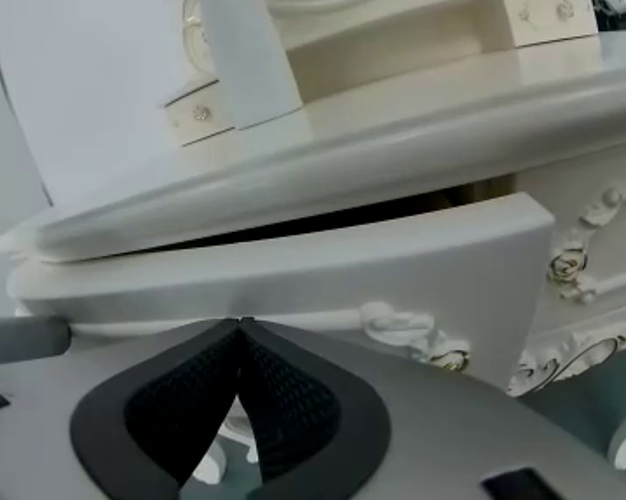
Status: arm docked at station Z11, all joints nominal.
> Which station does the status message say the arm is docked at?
Station Z11
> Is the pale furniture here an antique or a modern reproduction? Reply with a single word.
Unknown
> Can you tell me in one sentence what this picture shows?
A gripper with dark fingertips is in front of an ornate cream-white piece of furniture with a drawer pulled partly open.
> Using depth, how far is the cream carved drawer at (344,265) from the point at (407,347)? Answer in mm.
50 mm.
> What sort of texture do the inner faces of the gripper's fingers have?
They are black with a fine, bumpy grid-like texture.
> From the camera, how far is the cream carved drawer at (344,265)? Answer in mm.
108 mm.
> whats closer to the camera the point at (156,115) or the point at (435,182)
The point at (435,182).
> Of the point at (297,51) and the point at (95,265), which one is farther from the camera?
The point at (297,51).
